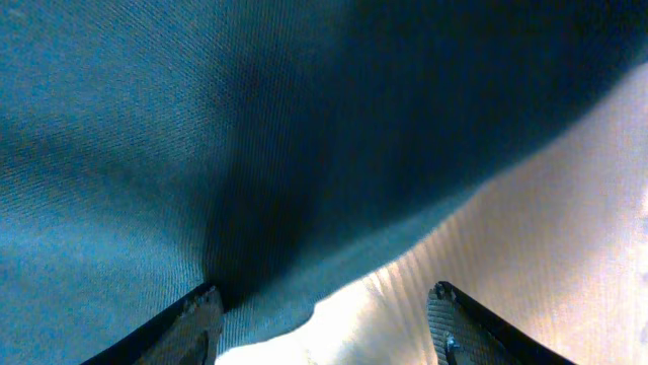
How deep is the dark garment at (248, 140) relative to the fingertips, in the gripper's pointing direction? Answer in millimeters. 73 millimeters
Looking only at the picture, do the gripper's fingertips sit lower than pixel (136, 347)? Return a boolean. false
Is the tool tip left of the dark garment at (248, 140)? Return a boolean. false
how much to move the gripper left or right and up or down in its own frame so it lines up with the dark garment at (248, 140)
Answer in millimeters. 35 millimeters to the left, 23 millimeters up
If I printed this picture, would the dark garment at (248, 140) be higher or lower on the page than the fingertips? higher
